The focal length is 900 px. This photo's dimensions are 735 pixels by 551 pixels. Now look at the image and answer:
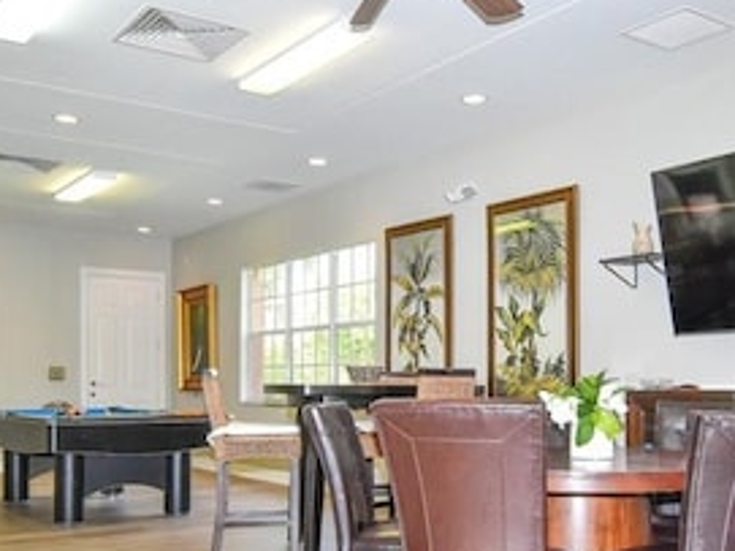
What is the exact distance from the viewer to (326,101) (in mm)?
5716

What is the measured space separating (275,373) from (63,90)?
4077mm

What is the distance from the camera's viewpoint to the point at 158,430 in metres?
6.09

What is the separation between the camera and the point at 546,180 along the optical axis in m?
5.92

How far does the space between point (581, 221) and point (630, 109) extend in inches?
27.9

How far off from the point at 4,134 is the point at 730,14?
479 cm

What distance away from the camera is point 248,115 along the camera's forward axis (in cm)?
602

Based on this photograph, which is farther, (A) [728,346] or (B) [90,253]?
(B) [90,253]

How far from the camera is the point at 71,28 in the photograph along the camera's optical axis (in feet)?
15.1

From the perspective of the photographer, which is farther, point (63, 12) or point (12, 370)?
point (12, 370)

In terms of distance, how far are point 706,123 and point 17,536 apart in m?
4.74

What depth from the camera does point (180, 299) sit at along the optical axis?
1066cm

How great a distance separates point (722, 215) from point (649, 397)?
1.03 meters

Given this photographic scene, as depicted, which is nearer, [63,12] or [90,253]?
[63,12]

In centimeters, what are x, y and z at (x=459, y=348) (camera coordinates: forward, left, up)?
(650, -68, -55)

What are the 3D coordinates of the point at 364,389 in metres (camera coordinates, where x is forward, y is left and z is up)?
(5.35, 0.01, -0.69)

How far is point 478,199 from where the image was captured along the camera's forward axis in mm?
6460

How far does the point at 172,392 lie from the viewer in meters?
10.7

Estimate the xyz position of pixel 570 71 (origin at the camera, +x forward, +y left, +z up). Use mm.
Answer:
(5084, -1127, 1102)

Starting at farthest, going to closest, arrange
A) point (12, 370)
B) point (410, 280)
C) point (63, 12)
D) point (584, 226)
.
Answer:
point (12, 370) > point (410, 280) > point (584, 226) > point (63, 12)

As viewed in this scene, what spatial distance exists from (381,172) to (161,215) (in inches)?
119

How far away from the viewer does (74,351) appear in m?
10.3

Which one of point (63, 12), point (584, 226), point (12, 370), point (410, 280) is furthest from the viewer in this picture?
point (12, 370)
